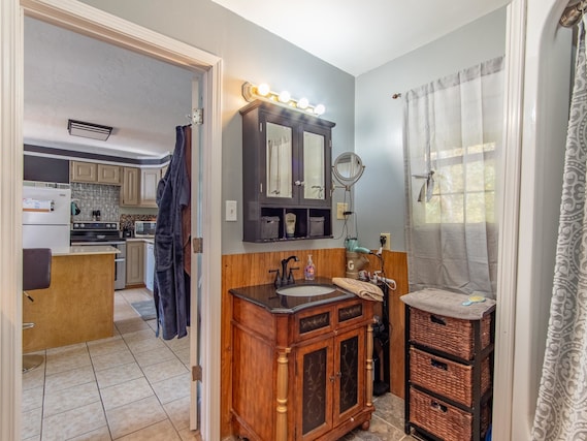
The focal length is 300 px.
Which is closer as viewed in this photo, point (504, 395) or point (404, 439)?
point (504, 395)

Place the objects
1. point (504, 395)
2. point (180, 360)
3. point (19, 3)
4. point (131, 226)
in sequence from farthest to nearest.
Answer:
point (131, 226)
point (180, 360)
point (504, 395)
point (19, 3)

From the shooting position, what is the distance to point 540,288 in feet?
4.02

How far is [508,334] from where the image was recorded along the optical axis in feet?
4.29

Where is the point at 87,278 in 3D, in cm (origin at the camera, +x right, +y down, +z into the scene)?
(-207, 58, 293)

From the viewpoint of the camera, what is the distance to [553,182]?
1.21 meters

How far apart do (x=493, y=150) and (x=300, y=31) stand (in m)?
1.36

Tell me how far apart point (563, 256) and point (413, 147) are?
3.82 feet

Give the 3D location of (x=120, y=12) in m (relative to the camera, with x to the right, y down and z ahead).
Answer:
(-0.79, -0.95, 1.34)

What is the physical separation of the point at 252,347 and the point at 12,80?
5.05ft

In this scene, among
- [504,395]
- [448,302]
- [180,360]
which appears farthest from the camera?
[180,360]

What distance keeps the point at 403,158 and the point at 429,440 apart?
1.72 metres

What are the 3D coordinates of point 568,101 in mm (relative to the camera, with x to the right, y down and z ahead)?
(1106, -477, 1211)

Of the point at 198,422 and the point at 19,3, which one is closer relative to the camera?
the point at 19,3

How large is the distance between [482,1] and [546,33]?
0.66 metres

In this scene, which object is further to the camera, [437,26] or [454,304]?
[437,26]

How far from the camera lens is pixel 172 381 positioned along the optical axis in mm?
2263

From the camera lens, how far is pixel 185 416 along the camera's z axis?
187 centimetres

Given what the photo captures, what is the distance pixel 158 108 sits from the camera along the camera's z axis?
3126 mm

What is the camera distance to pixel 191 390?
1.76 m

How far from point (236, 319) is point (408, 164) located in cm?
151

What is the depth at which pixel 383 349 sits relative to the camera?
218 centimetres

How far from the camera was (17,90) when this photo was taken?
1.12 metres
